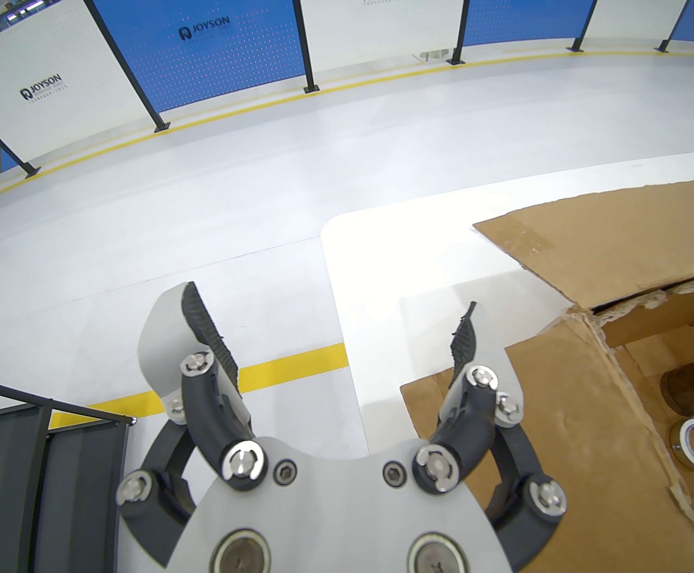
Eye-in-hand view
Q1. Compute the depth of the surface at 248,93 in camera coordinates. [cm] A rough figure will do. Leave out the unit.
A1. 221

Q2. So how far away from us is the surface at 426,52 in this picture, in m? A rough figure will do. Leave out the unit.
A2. 2.20

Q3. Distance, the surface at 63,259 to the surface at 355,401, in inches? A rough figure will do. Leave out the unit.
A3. 74

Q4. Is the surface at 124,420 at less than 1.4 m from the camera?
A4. yes

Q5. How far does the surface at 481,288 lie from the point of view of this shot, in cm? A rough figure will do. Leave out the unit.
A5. 34

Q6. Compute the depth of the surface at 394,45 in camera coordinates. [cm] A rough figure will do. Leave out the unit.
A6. 211

